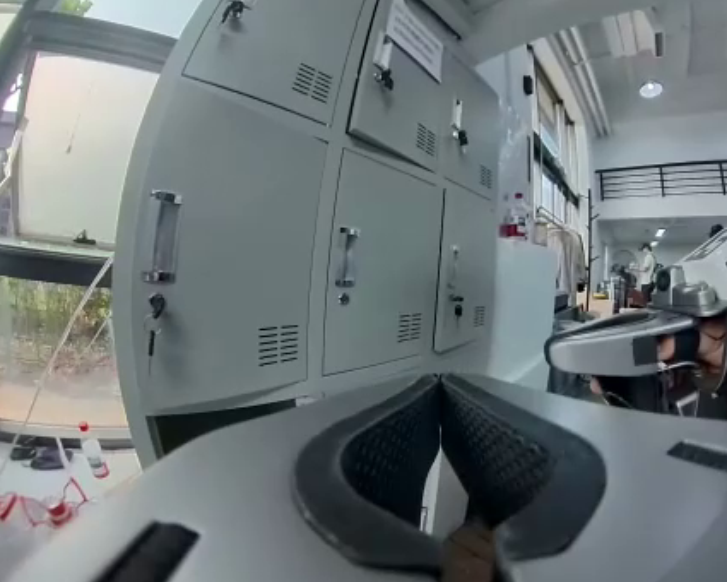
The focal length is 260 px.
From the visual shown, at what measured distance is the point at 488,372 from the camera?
0.82 metres

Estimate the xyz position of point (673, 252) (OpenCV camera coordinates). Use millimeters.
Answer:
(6530, -567, 2993)

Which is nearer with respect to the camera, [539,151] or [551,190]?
[539,151]

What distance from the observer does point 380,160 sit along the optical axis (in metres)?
0.49

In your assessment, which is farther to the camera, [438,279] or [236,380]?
[438,279]

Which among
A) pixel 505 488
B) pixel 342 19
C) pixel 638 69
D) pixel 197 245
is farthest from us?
pixel 638 69

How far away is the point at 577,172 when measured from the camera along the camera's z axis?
3707 millimetres

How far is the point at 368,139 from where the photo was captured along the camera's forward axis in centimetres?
46.1

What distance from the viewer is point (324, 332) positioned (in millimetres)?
480

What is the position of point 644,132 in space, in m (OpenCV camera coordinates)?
(6.008, -3.401, 2.820)

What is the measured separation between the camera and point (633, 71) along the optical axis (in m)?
2.03

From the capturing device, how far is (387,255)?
0.54 m

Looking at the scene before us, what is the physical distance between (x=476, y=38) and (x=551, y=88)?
148.99 inches

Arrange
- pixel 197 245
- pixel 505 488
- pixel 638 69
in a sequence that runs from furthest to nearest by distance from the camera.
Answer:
pixel 638 69
pixel 197 245
pixel 505 488

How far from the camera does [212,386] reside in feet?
1.19

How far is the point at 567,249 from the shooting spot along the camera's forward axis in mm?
2089

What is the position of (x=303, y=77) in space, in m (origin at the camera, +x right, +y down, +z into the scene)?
(-0.129, -0.370, 0.379)

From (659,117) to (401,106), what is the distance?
7158 mm

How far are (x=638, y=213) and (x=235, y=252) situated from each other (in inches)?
271.88

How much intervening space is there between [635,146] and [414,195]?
22.789ft

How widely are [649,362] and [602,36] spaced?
19.605 ft

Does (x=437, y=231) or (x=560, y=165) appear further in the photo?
(x=560, y=165)

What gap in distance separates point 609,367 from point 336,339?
42.9 centimetres
